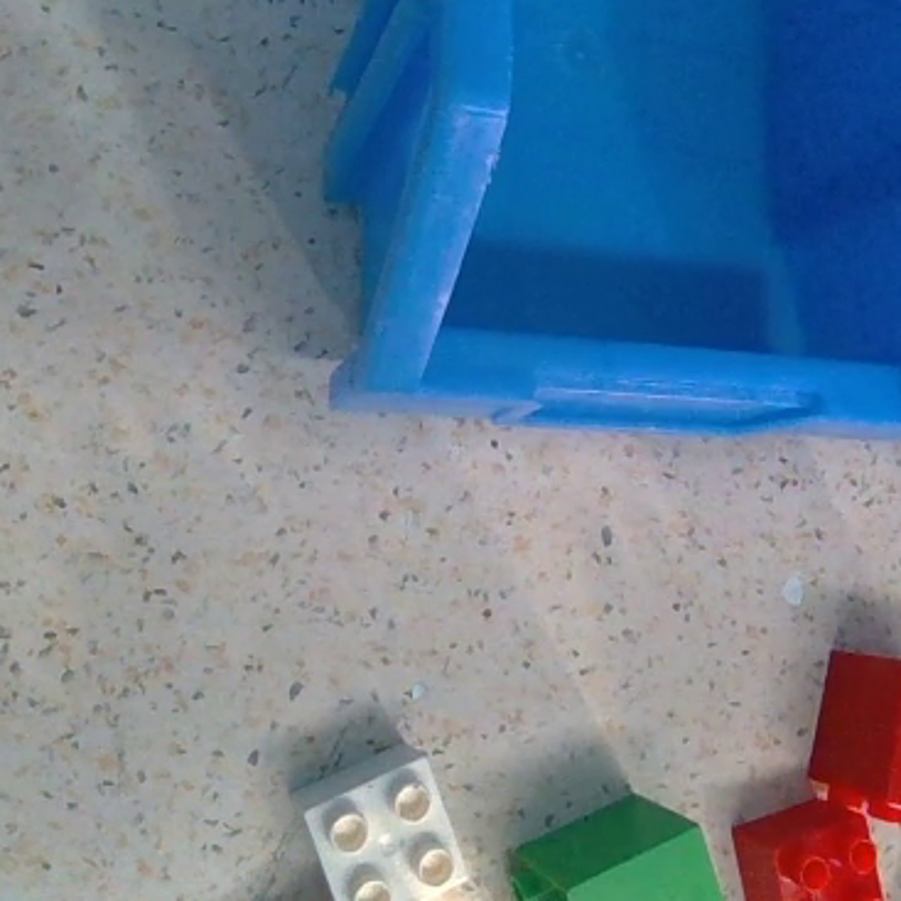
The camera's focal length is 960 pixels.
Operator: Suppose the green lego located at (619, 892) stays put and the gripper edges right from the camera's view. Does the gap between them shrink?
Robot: Yes
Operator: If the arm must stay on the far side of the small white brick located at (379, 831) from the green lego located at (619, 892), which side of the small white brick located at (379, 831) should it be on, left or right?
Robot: Left
